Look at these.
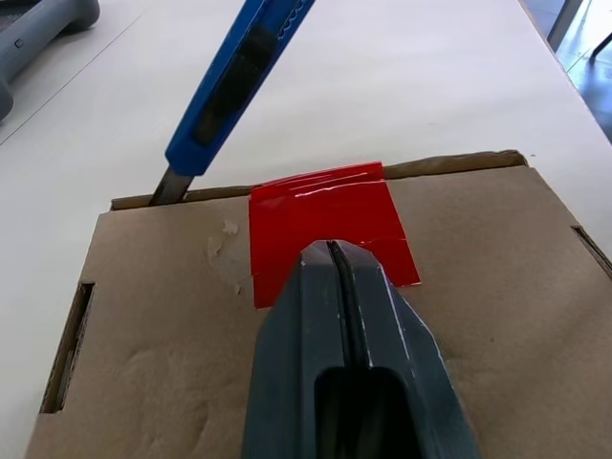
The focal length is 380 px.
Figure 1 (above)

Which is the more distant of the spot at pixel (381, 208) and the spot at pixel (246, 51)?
the spot at pixel (381, 208)
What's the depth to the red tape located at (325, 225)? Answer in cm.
approximately 11.5 cm
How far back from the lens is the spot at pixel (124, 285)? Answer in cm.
approximately 10.7 cm
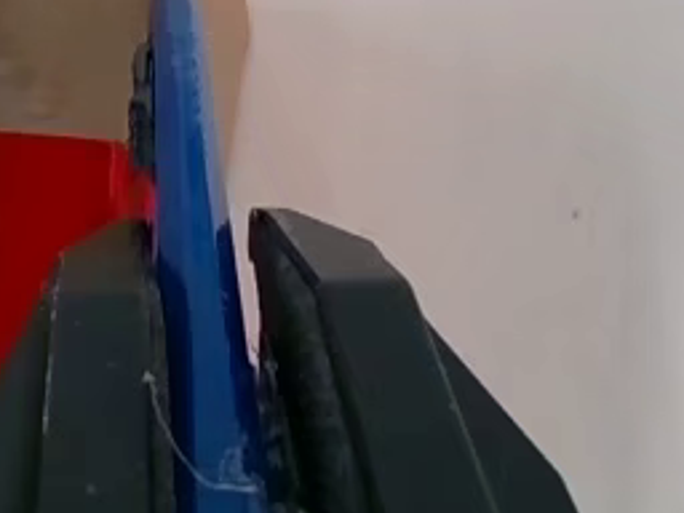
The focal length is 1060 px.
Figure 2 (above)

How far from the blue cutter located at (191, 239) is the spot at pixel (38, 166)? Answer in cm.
approximately 8.5 cm
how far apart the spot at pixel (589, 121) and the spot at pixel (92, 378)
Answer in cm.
approximately 16.6 cm
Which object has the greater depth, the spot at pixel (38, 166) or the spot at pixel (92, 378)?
the spot at pixel (38, 166)
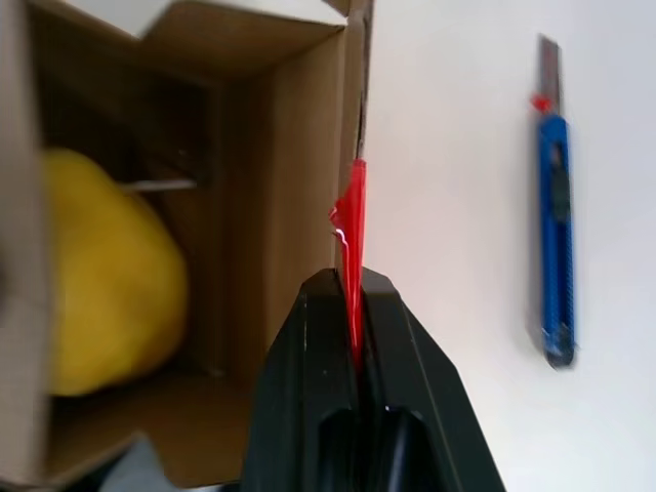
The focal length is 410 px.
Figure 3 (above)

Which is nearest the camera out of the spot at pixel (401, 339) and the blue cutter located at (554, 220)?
the spot at pixel (401, 339)
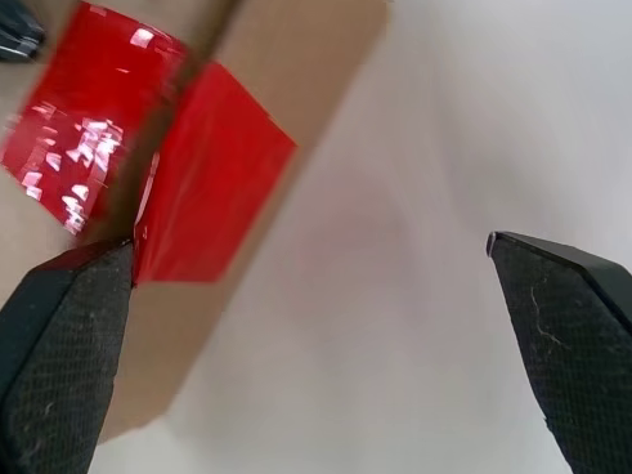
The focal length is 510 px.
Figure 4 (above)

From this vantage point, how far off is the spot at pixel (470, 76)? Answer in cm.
approximately 13.4 cm
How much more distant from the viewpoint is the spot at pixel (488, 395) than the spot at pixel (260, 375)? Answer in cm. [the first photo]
approximately 2.1 cm
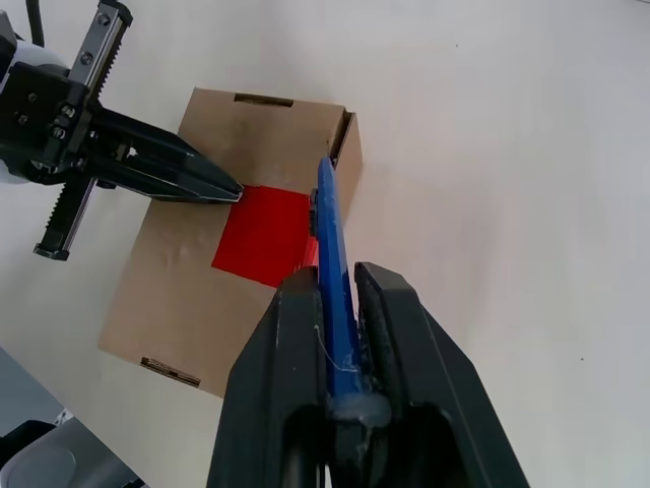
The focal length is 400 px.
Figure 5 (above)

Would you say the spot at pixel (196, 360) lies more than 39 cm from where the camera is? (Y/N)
N
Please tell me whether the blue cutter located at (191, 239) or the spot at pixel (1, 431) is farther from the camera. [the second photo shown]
the blue cutter located at (191, 239)
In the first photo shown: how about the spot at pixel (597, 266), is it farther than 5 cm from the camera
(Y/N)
Y
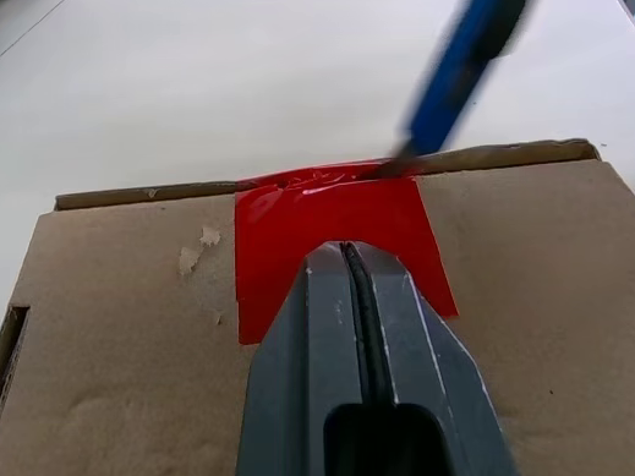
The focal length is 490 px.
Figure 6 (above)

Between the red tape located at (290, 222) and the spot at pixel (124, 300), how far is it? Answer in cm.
approximately 4.1 cm
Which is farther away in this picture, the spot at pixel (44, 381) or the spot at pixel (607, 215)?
the spot at pixel (607, 215)
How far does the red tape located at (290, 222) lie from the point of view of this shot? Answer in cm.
approximately 11.5 cm
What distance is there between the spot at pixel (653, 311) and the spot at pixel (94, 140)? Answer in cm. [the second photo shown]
approximately 11.1 cm
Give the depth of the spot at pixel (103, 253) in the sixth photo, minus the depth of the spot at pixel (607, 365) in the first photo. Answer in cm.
2.8 cm
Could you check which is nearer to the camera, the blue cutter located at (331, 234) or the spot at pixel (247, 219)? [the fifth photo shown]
the blue cutter located at (331, 234)
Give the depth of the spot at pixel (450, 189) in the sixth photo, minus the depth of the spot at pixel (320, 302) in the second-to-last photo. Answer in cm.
4.8 cm
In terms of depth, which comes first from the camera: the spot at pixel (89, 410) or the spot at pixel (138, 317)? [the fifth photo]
the spot at pixel (138, 317)
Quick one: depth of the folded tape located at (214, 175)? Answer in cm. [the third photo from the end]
approximately 11.1 cm
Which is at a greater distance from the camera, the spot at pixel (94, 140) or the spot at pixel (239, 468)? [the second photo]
the spot at pixel (94, 140)
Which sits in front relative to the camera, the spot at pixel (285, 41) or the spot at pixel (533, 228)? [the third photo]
the spot at pixel (285, 41)
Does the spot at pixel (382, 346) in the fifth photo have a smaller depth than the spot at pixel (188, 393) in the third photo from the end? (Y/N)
Y
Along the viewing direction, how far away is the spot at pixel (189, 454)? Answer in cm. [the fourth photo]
approximately 15.7 cm
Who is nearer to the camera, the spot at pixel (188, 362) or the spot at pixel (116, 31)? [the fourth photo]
the spot at pixel (116, 31)
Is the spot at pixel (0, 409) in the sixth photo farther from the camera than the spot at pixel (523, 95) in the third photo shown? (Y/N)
N
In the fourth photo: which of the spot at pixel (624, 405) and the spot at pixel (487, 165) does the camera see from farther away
the spot at pixel (487, 165)
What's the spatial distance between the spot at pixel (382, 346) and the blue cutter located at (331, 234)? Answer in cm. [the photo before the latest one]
approximately 3.7 cm
